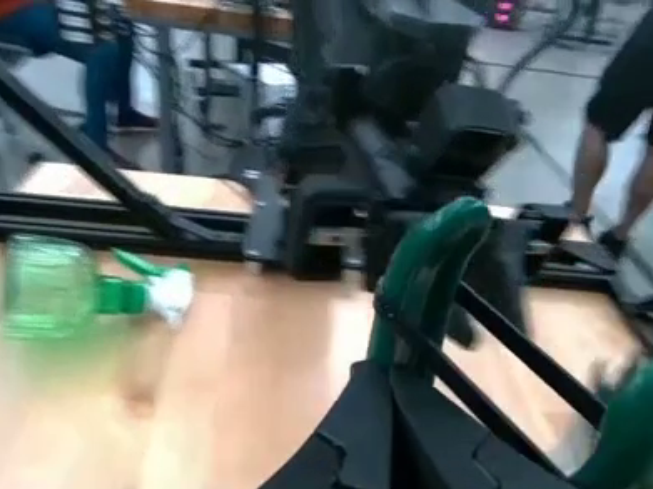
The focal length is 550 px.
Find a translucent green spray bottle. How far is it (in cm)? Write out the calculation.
Position in the image: (57, 292)
Edges: (2, 287), (192, 287)
Size in the image = 192 - 2 = 190 px
Actual size ~ 15.7 cm
Depth = focal length * actual size / size in the image = 550 * 15.7 / 190 = 45.4 cm
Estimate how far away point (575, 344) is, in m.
0.559
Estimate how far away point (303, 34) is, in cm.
42.9
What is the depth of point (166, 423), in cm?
41.6
